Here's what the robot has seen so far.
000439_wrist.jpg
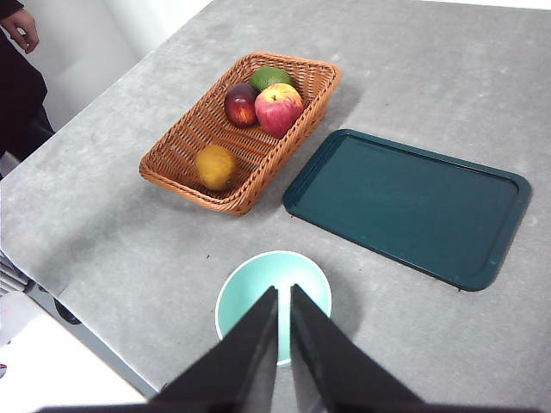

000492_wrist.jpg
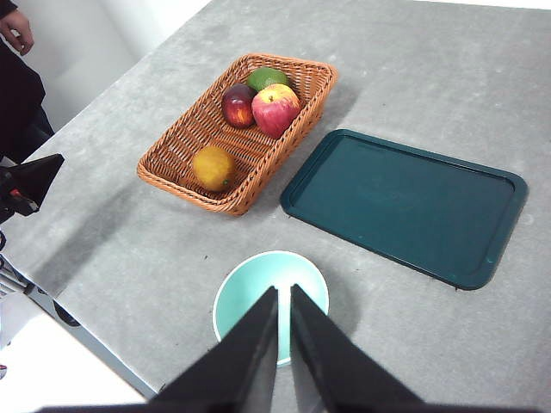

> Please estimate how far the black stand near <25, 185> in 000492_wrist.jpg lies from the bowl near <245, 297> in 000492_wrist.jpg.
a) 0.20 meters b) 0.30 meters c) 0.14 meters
b)
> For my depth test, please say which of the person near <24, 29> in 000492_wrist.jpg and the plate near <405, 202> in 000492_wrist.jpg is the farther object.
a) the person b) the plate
a)
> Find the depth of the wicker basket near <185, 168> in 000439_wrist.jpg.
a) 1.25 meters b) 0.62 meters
b)
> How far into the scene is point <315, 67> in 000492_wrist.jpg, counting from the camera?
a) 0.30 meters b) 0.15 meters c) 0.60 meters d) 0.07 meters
c)
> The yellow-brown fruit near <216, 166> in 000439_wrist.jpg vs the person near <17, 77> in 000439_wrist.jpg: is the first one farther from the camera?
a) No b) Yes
a)
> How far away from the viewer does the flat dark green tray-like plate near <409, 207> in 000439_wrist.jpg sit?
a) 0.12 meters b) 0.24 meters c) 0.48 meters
c)
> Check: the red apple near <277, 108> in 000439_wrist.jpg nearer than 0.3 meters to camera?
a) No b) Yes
a)
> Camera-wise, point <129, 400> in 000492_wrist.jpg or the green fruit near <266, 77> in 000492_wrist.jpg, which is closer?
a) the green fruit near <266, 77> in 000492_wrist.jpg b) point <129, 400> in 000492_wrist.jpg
b)
